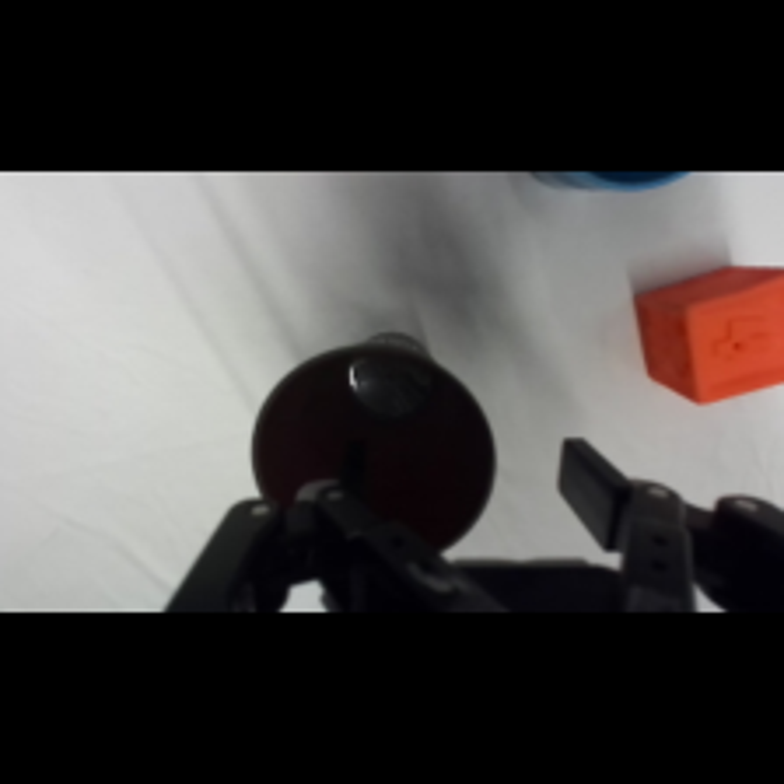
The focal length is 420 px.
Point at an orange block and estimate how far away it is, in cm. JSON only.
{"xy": [715, 337], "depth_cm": 20.8}
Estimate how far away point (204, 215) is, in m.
0.254
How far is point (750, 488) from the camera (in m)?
0.279
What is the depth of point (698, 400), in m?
0.218
